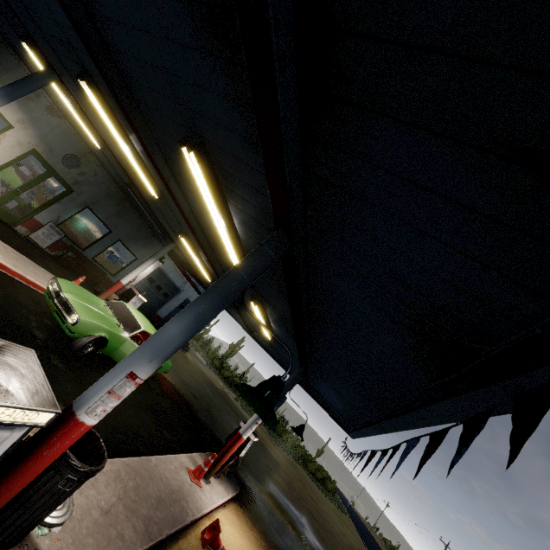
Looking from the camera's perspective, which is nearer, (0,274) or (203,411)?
(0,274)

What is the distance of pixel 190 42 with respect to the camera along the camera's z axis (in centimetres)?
240

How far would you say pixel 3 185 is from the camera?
31.9ft

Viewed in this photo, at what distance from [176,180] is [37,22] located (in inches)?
160

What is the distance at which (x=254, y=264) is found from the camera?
290 cm

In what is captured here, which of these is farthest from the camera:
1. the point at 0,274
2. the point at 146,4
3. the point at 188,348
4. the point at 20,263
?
the point at 188,348

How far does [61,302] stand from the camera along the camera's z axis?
694cm

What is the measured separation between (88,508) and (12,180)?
1125cm

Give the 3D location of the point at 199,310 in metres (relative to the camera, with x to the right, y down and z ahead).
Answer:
(-0.73, 0.35, 2.69)

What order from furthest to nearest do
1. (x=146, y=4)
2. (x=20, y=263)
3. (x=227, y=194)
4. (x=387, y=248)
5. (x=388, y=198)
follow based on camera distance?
(x=20, y=263)
(x=227, y=194)
(x=146, y=4)
(x=387, y=248)
(x=388, y=198)

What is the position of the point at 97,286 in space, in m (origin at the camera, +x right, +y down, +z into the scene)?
(-9.13, 0.60, 14.25)

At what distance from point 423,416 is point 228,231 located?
396 cm

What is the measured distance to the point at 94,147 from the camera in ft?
35.2

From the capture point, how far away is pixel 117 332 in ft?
25.0

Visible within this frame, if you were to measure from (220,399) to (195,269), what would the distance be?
14.5 metres

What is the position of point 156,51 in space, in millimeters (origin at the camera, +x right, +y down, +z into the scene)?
(-1237, -2347, 2898)

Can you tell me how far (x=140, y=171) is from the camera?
685 cm

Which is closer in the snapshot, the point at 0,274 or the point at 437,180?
the point at 437,180

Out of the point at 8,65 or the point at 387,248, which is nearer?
the point at 387,248

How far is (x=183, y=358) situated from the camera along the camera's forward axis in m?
22.1

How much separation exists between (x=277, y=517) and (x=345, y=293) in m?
11.7

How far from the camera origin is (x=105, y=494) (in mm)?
4055

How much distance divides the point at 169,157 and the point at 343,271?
12.9ft
